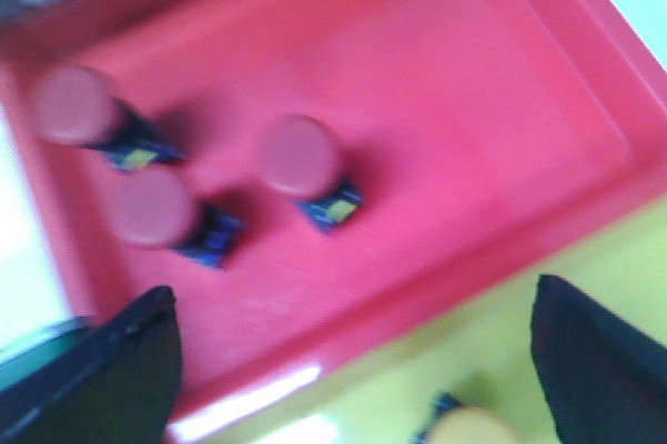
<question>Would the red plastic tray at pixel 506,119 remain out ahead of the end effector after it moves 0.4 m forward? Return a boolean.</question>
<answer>false</answer>
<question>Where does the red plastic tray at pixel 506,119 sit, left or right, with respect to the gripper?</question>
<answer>right</answer>
